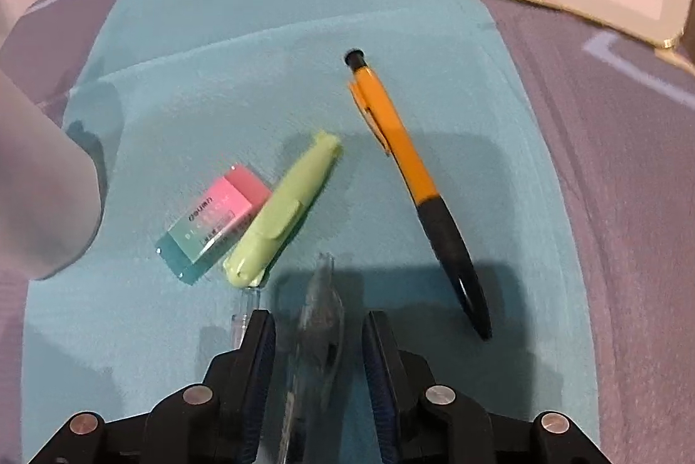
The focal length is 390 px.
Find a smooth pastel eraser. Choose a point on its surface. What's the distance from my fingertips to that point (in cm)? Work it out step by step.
Where the fingertips would meet: pixel (323, 329), depth ≈ 12.9 cm
Smooth pastel eraser: pixel (214, 222), depth ≈ 13.9 cm
Ahead = object depth - fingertip depth = 13.9 - 12.9 = 1.0 cm
Right of the fingertips ≈ -4.0 cm
Down from the fingertips ≈ -3.7 cm
Total distance = √(ahead² + right² + down²) = √(1.0² + (-4.0)² + (-3.7)²) = 5.5 cm
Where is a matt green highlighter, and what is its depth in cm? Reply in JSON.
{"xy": [283, 212], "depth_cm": 13.6}
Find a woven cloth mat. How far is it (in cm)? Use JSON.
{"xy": [211, 2], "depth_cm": 20.9}
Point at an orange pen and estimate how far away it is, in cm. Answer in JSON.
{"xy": [411, 184], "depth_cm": 13.9}
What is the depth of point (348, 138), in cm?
15.6
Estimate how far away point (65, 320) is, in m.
0.14
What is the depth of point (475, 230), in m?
0.13
